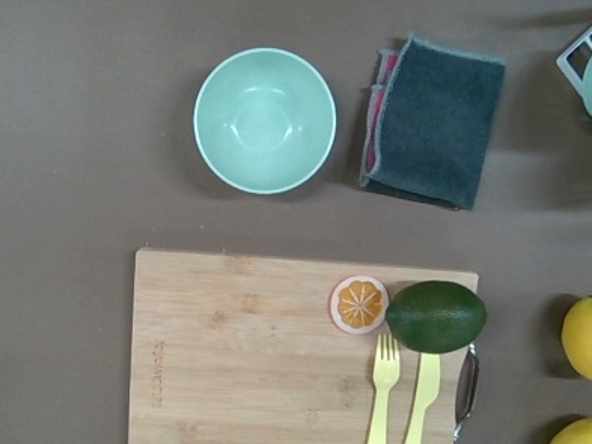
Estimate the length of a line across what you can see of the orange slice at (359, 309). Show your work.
True span ≈ 5.6 cm
Edges: (359, 276), (359, 333)
Span in the image = 333 - 276 = 57 px
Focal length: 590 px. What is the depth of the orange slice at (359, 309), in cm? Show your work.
Distance from the camera = focal length × true span / span in the image = 590 × 5.6 / 57 = 58.0 cm
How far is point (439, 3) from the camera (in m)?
0.53
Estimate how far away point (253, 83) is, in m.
0.51
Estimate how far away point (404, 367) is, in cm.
57.3
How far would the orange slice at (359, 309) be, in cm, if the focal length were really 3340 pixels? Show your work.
Distance from the camera = focal length × true span / span in the image = 3340 × 5.6 / 57 = 328.1 cm
